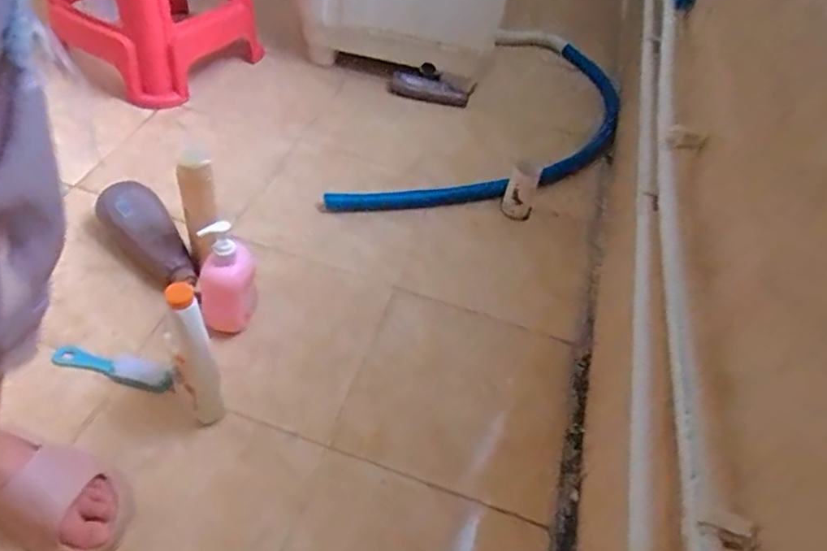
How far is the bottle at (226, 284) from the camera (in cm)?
83.8
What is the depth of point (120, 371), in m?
0.836
